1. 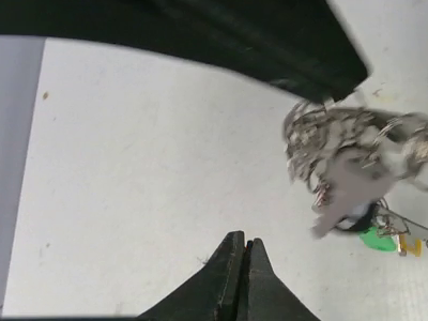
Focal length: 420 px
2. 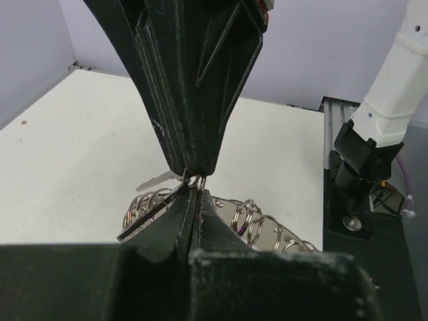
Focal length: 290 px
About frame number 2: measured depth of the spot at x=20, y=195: 510 millimeters
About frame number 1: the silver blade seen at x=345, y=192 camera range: 161 millimeters
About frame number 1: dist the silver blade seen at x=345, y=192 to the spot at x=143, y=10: 101 millimeters
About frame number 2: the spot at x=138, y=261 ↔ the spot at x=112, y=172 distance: 551 millimeters
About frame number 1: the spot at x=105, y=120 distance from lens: 645 millimeters
